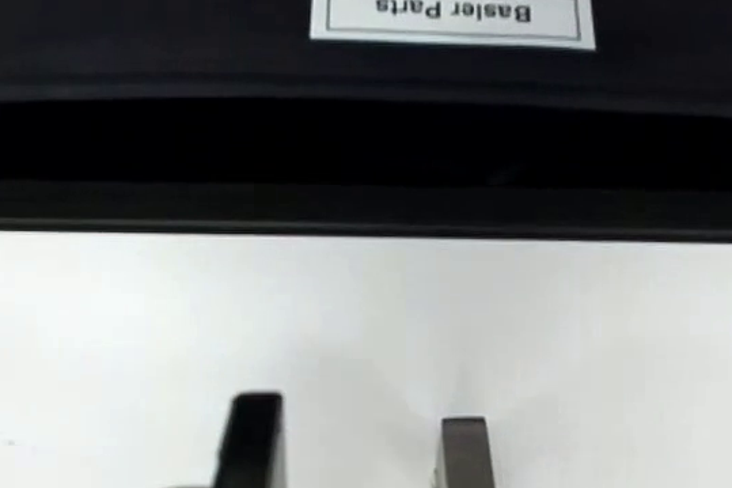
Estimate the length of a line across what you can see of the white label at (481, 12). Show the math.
Real size ≈ 8.9 cm
Edge pixels: (313, 7), (591, 16)
Size in the image = √((591 − 313)² + (16 − 7)²) = 278 px
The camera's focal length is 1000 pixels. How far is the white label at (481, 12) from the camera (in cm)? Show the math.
Distance from the camera = focal length × real size / size in the image = 1000 × 8.9 / 278 = 32.0 cm
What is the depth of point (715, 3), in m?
0.322
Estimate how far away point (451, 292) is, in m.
0.306
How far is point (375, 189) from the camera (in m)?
0.321
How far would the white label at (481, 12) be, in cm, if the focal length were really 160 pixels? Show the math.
Distance from the camera = focal length × real size / size in the image = 160 × 8.9 / 278 = 5.1 cm
